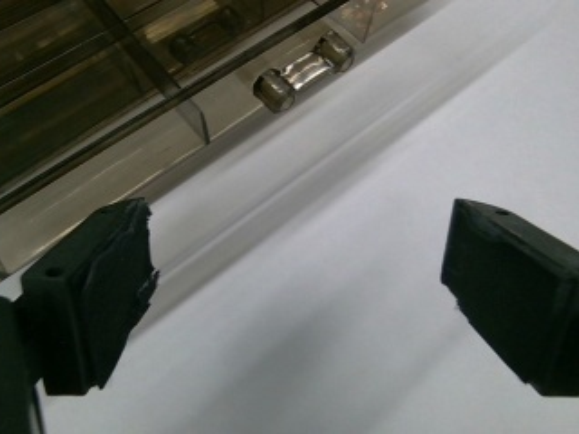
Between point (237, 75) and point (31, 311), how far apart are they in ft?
0.263

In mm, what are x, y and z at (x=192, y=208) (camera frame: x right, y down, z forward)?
(-40, -3, 162)

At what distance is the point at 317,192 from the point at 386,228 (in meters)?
0.032

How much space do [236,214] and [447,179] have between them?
92 mm

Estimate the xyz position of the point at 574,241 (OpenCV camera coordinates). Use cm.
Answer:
(11.4, 1.0, 16.3)

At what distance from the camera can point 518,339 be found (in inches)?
3.01

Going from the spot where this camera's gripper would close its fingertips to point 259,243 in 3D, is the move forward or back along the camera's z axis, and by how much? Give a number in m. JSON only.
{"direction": "forward", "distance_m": 0.045}

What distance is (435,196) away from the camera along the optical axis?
0.553 ft

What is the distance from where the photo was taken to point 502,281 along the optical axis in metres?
0.080

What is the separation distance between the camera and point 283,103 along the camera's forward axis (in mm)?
119

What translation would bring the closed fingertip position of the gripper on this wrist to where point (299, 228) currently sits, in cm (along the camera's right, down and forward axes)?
(0.0, 0.3, 4.8)

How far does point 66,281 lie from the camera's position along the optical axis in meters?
0.062

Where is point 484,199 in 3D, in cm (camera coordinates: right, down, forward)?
(8.1, -0.7, 16.9)

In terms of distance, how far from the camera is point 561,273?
6.8 cm

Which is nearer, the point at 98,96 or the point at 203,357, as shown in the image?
the point at 203,357

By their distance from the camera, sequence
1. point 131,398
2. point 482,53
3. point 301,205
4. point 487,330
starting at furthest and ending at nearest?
point 482,53 > point 301,205 > point 131,398 > point 487,330

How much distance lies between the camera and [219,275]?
15.2 centimetres

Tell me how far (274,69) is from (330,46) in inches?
0.80

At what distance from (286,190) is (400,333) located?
2.81 inches

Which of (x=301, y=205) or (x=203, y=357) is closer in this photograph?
(x=203, y=357)

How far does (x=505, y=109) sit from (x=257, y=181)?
12.1cm

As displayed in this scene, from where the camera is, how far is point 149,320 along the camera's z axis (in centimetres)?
14.4

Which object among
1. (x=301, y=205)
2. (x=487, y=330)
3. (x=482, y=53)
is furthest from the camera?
(x=482, y=53)

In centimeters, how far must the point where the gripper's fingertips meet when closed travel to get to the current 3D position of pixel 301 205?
5.3

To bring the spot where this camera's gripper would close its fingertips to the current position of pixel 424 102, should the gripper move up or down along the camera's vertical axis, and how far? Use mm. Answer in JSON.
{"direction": "up", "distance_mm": 56}

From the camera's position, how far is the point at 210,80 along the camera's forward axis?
0.106 m

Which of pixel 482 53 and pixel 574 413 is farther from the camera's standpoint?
pixel 482 53
